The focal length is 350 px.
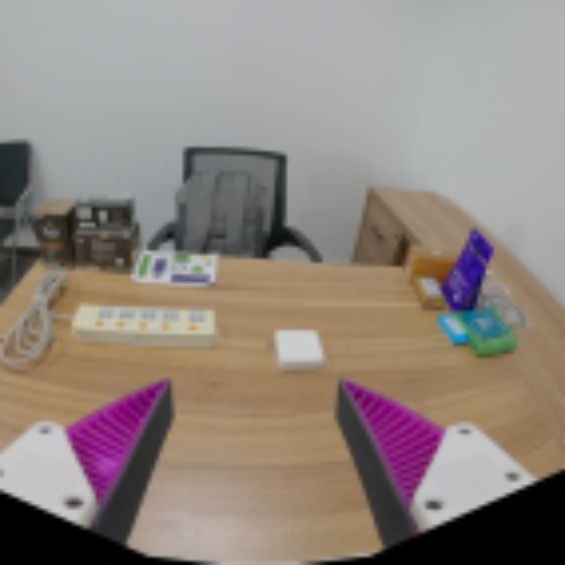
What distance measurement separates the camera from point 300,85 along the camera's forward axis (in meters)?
1.603

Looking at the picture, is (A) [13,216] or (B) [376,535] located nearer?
(B) [376,535]

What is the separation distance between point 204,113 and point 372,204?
96.6 centimetres

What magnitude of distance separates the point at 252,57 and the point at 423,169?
1.145m

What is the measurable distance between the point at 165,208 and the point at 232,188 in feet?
2.733

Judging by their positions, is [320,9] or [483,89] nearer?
[483,89]

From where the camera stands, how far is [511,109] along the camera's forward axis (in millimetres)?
1098

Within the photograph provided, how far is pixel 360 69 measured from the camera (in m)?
1.583

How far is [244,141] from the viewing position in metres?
1.734

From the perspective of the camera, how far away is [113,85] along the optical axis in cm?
143.8

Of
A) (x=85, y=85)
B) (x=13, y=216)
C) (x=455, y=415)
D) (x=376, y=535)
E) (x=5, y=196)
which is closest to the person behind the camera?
(x=376, y=535)

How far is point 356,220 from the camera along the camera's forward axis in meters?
2.102

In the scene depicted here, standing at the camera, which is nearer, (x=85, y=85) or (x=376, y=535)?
(x=376, y=535)

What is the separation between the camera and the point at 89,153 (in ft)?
5.308

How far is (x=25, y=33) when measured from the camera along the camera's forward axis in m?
1.115

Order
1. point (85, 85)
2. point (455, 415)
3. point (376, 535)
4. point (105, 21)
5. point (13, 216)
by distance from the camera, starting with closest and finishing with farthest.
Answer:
1. point (376, 535)
2. point (455, 415)
3. point (105, 21)
4. point (85, 85)
5. point (13, 216)

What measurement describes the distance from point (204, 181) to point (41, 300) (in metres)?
0.775

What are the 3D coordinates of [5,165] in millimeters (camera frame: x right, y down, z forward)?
(-1616, -656, 1465)

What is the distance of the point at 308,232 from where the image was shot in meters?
2.099

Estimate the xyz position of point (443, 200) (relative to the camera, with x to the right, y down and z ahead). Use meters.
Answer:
(0.830, -0.399, 1.612)

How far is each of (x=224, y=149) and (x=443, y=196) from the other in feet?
3.786

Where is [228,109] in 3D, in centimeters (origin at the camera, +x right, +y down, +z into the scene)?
(-26.9, -88.9, 162.4)

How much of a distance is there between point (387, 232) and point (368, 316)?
743 mm
